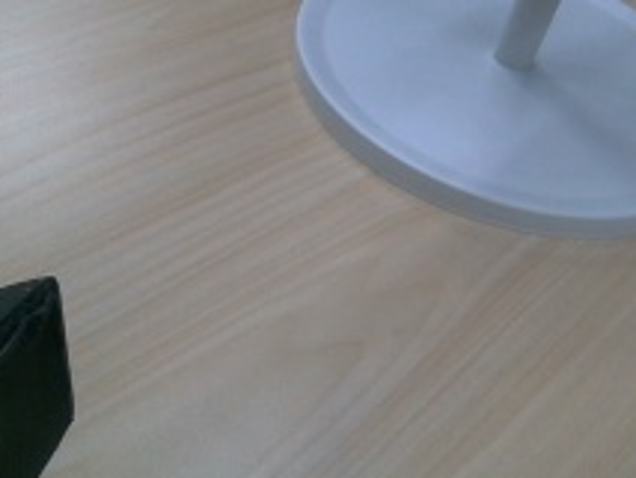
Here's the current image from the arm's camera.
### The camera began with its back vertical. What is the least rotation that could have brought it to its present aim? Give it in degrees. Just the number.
48

